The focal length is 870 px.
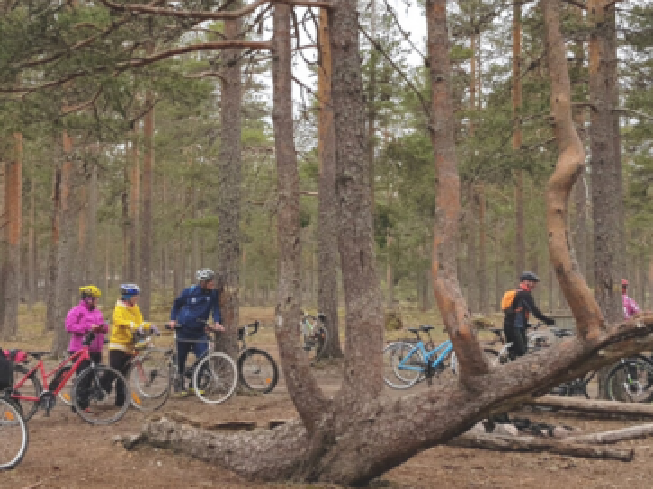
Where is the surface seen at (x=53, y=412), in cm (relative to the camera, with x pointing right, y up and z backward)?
(-404, -244, -1294)

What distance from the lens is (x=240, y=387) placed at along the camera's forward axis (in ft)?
47.6

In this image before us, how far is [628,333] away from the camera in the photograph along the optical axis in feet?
20.2

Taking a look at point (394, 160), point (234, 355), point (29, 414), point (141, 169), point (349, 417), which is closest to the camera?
point (349, 417)

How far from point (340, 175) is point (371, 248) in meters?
0.78

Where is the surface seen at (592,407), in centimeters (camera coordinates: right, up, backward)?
(291, -175, -1020)

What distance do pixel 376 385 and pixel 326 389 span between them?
6.92m

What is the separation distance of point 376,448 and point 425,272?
1230 inches

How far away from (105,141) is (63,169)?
370 inches

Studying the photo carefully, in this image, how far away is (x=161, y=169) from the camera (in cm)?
3364

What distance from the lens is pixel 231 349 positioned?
1477 cm

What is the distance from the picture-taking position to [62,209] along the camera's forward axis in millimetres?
20368

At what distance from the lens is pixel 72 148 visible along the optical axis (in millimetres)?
19974

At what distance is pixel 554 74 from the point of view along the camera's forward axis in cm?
774

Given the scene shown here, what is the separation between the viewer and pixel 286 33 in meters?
12.8

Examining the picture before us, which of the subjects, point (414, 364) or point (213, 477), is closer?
point (213, 477)

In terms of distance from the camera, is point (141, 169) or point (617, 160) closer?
point (617, 160)

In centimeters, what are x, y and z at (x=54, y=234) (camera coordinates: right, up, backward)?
(-669, 26, -2106)

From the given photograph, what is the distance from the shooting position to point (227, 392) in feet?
44.5

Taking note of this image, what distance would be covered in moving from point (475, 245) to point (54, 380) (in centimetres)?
2487

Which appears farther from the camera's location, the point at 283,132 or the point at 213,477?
the point at 283,132

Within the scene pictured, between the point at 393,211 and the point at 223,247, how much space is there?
13.5m

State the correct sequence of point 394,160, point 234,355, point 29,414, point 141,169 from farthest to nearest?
point 141,169
point 394,160
point 234,355
point 29,414
